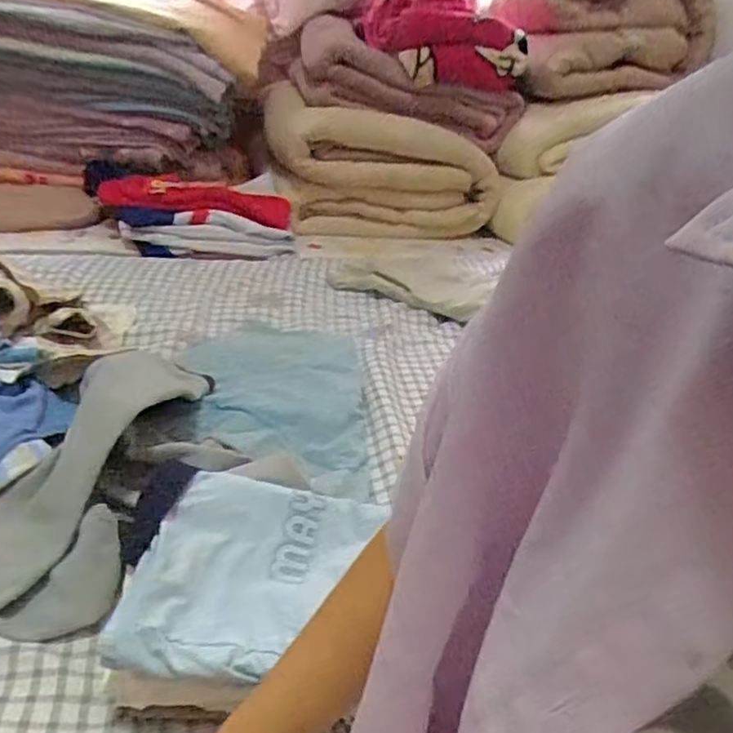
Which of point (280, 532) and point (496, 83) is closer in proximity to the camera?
point (280, 532)

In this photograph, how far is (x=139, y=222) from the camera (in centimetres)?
126.5

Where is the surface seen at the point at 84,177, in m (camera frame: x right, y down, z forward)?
(-0.628, -0.421, 1.449)

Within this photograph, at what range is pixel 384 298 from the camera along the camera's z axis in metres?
1.099

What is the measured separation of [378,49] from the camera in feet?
4.630

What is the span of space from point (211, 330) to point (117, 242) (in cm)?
42.0

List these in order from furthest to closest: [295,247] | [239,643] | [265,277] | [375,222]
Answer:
[375,222] → [295,247] → [265,277] → [239,643]

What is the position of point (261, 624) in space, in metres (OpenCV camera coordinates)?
(-0.077, 0.188, 0.464)

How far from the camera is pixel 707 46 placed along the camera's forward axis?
1506 millimetres

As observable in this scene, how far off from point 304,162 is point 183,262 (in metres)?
0.374

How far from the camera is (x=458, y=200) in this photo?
1485 millimetres

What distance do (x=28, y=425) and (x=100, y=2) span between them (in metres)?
1.147

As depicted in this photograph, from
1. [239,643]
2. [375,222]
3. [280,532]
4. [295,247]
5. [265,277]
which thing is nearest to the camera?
[239,643]

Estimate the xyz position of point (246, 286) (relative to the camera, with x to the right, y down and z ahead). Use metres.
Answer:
(-0.203, -0.136, 1.089)

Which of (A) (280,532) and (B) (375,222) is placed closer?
(A) (280,532)

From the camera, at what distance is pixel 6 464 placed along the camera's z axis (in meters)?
0.624

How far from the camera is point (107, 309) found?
980 millimetres

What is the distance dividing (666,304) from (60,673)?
499 mm

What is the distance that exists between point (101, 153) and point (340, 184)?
0.566 m

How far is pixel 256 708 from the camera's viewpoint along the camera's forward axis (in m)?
0.339

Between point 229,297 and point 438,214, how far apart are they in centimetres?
61.6

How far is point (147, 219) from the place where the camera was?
1270mm
